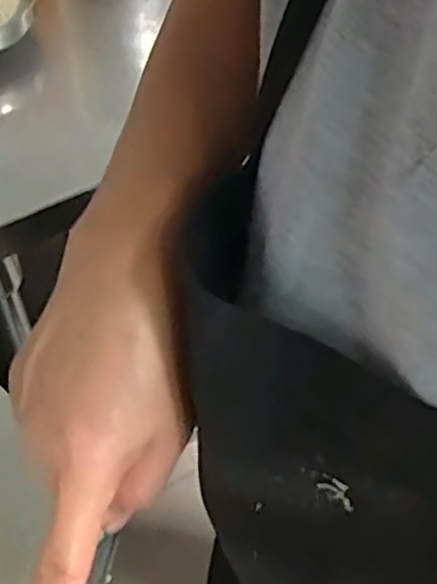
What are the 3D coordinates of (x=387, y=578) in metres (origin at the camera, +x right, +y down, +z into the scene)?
(0.054, 0.092, 0.234)

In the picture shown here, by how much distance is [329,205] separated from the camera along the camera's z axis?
24.1cm

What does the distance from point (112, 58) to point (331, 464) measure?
2.352 ft

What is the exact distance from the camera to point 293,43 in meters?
0.248

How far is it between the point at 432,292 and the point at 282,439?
79 mm

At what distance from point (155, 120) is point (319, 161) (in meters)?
0.122

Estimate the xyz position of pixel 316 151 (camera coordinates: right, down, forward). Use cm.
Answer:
(3.4, -4.9, 23.9)

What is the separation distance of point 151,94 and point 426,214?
0.188 meters

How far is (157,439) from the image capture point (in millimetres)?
292

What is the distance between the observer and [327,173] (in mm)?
238

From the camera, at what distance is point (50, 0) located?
858 millimetres

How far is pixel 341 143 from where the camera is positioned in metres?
0.231

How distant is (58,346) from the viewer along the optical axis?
292 millimetres

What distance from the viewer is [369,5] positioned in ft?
0.680

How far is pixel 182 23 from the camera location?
362mm

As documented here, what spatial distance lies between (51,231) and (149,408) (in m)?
0.377

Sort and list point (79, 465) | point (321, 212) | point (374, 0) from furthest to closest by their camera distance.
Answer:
point (79, 465)
point (321, 212)
point (374, 0)

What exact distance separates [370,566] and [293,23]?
0.186 meters

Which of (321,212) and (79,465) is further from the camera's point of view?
(79,465)

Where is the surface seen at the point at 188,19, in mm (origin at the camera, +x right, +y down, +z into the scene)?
(-16, -144, 359)

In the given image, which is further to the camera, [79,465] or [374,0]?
[79,465]

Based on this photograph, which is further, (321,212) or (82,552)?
(82,552)

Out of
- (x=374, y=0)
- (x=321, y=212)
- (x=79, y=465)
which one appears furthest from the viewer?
(x=79, y=465)
